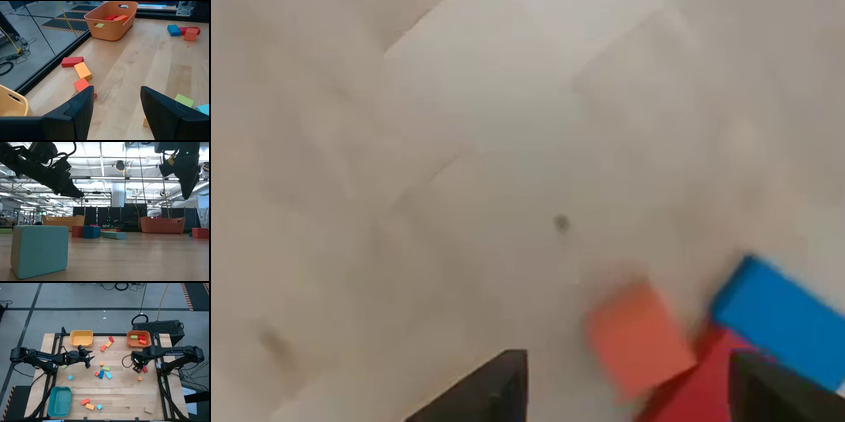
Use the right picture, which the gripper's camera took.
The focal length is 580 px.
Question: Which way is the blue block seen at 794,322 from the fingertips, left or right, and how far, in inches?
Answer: right: 2.9

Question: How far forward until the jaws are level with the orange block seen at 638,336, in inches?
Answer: 3.6

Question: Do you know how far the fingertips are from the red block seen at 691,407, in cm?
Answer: 13.2

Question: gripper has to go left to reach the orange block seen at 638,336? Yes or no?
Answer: no

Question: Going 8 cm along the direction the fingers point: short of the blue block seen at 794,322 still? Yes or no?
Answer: yes

